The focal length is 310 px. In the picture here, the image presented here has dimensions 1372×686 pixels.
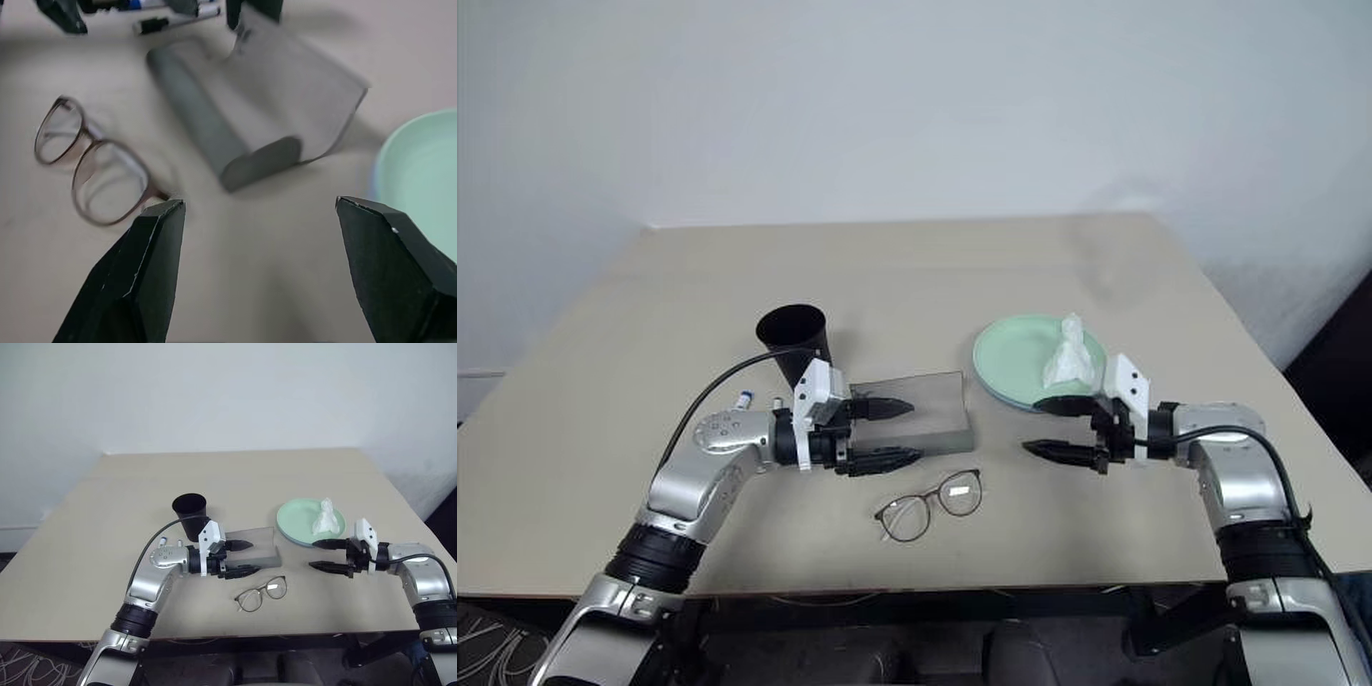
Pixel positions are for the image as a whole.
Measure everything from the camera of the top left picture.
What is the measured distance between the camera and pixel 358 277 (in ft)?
0.285

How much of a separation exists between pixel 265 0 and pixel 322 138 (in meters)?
0.166

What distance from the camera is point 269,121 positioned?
0.240m

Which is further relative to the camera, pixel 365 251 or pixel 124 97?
pixel 124 97

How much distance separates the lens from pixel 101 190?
0.644 feet

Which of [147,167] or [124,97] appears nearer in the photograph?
[147,167]

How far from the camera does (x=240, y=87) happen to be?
27.2cm

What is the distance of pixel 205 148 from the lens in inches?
7.93

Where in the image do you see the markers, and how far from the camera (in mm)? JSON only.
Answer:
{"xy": [154, 24], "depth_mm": 334}

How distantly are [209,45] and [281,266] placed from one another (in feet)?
0.804

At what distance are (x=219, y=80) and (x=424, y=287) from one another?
24.3cm

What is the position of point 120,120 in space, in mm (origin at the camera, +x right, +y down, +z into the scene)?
(-83, -39, 241)

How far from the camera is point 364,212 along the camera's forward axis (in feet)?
0.278

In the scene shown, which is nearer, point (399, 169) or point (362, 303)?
point (362, 303)

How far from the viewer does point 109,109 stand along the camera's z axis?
0.249 m

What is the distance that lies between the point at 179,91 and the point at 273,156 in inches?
3.43

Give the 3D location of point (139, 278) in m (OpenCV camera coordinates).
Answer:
(-0.018, 0.022, 0.062)

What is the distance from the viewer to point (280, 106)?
250mm
